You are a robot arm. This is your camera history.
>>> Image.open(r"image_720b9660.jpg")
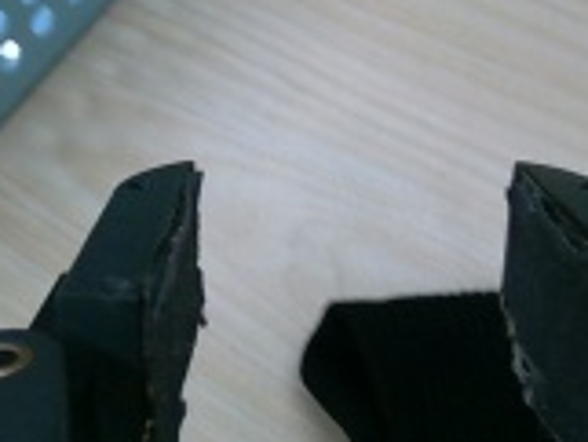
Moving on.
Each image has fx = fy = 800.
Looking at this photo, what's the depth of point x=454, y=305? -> 8.7 inches
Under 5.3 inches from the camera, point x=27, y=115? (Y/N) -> N
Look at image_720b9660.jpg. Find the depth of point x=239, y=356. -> 8.5 inches
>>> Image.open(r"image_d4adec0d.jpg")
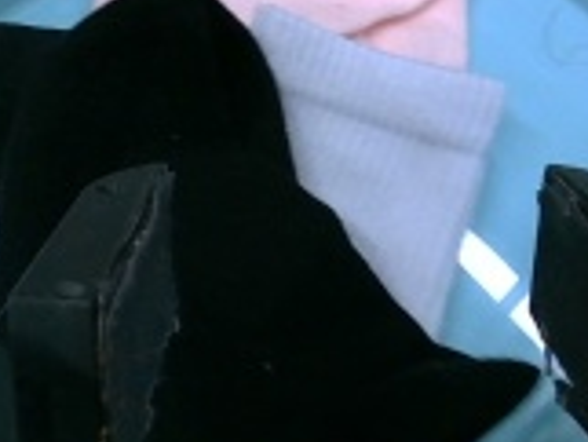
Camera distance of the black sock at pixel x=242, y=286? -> 6.9 inches
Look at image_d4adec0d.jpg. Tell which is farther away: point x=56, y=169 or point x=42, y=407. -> point x=56, y=169
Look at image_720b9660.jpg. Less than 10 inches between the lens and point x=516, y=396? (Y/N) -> Y
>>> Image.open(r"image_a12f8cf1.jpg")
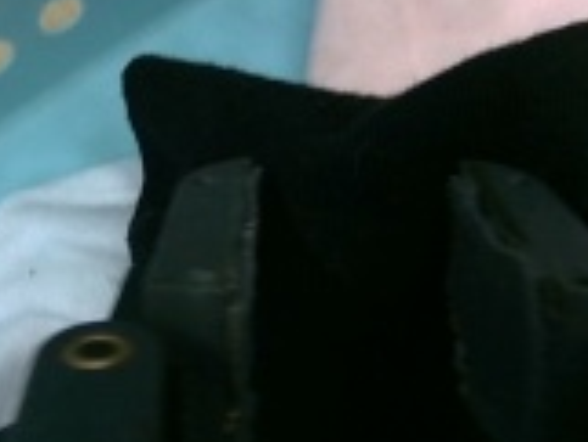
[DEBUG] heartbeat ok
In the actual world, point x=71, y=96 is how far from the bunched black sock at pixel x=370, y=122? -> 3.6 inches
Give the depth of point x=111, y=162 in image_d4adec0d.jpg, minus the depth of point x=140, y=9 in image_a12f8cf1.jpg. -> 1.0 inches
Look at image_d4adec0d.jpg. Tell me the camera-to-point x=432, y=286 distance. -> 7.9 inches
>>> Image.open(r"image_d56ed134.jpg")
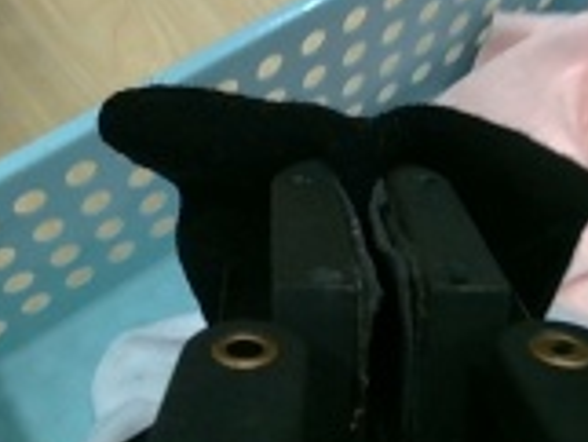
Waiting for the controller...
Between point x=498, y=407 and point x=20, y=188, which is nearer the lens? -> point x=498, y=407
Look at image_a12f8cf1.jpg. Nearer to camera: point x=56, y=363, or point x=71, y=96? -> point x=56, y=363
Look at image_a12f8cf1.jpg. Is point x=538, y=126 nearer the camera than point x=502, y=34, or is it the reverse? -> point x=538, y=126
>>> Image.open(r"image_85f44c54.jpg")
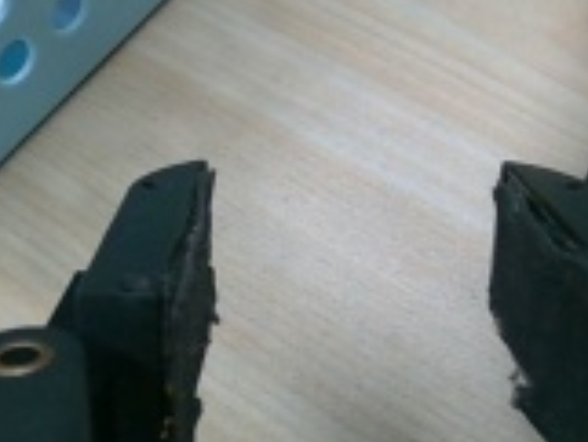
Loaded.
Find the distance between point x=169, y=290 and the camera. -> 2.9 inches
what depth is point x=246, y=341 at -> 5.7 inches
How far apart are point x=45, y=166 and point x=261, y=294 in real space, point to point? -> 2.1 inches
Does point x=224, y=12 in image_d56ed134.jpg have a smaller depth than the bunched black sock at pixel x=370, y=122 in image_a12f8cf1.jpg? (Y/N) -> N
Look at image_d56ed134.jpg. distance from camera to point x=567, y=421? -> 2.4 inches
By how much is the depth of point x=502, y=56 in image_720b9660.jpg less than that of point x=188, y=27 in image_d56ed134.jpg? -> 2.5 inches
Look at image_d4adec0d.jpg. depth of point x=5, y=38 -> 7.7 inches
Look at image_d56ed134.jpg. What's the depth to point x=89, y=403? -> 9.8 inches
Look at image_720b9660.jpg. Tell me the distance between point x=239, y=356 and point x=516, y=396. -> 2.9 inches
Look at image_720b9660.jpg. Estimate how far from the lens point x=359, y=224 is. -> 9.1 inches
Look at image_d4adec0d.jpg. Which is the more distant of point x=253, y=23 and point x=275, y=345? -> point x=253, y=23
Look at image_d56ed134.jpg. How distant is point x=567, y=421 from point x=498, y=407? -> 0.4 inches
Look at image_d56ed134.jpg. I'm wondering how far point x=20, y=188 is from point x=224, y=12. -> 6.0 inches
